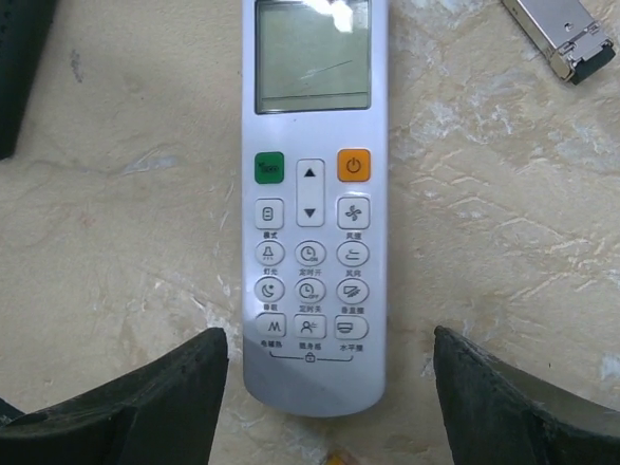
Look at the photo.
1. sideways offset the black handle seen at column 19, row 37 vs gripper
Use cm.
left by 11.5
2. How far back from the lens is the white remote control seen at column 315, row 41, in cm? Digits only.
13.9
3. Report the distance the black handle lies ahead of the fingertips along the gripper's heading. Use cm. Digits only.
9.3
